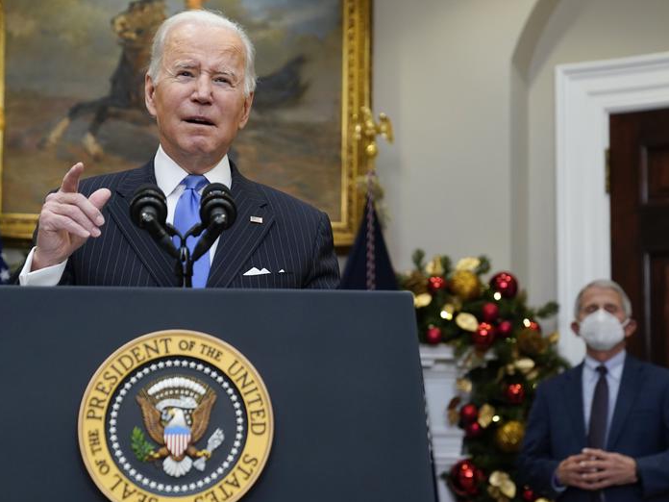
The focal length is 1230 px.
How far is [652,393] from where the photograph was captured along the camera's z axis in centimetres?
522

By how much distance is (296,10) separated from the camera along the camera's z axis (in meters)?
7.12

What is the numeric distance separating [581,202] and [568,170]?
0.20 meters

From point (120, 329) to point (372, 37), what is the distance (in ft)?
18.8

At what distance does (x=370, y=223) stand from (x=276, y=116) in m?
0.90

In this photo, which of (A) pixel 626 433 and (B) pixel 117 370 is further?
(A) pixel 626 433

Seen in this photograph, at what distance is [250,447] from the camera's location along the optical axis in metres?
1.59

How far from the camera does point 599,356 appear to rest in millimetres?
5484

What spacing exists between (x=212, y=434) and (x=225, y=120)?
34.1 inches

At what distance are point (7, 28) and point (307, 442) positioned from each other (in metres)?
5.75

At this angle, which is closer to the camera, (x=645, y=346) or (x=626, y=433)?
(x=626, y=433)

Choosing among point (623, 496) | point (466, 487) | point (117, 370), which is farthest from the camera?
point (466, 487)

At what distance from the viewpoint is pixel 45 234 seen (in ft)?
6.17

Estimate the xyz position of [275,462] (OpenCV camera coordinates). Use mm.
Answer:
(-78, 277, 1608)

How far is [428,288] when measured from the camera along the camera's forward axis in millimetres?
6381

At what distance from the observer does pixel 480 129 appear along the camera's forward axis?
22.8 ft

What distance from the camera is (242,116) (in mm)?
2416

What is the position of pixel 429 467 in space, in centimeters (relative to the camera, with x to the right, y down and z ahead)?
(13, 29, 165)

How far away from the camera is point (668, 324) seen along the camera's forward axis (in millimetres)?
6559

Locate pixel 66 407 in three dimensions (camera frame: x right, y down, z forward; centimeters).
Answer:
(-35, 20, 158)

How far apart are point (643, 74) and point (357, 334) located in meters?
5.35

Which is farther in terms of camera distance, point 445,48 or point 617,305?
point 445,48

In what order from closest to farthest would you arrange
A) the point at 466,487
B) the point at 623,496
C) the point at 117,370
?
the point at 117,370, the point at 623,496, the point at 466,487
